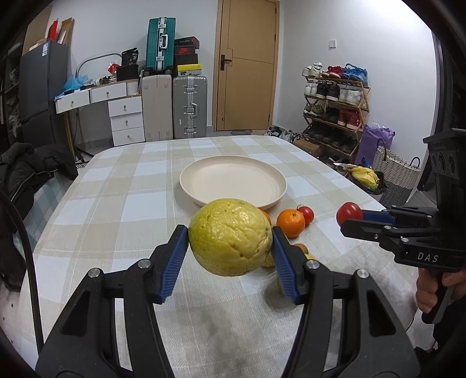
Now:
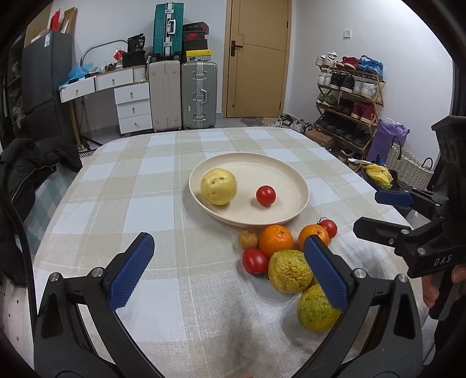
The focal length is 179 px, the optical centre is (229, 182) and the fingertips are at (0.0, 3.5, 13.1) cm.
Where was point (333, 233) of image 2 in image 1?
[310, 218]
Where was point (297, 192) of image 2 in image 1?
[276, 186]
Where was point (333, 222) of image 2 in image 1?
[310, 209]
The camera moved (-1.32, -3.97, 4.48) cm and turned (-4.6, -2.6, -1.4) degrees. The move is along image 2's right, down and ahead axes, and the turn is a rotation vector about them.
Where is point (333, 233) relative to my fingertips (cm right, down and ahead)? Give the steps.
Match in image 1: (310, 218)
Lens distortion: too large to triangulate
Estimated depth ≈ 25.3 cm
Right of the camera ≈ 17.4 cm
Down from the camera ≈ 8.5 cm
From the fingertips = (right, down, depth) − fingertips = (17.4, 8.5, 25.3) − (0.0, 3.5, 13.1) = (17.4, 5.0, 12.2) cm
Is that point where the fingertips would close? no
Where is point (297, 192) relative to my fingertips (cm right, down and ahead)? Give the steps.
Match in image 1: (276, 186)
Lens distortion: small
Without the rotation = (276, 186) rotated by (4.6, 2.6, 1.4) degrees = (285, 173)
Parallax in y = 173 − 192 = -19 px
Pixels from centre = 173 − 182 = -9 px
Depth = (focal length × move down − pixels from centre × move ahead) ÷ parallax = (179 × (-3.97) − (-9) × 4.48) ÷ (-19) = (-710.63 − (-40.32)) ÷ (-19) = -670.31 ÷ (-19) = 35.3 cm
Right of the camera ≈ 14.2 cm
Down from the camera ≈ 2.1 cm
From the fingertips = (right, down, depth) − fingertips = (14.2, 2.1, 35.3) − (0.0, 3.5, 13.1) = (14.2, -1.4, 22.2) cm
Is that point where the fingertips would close? no
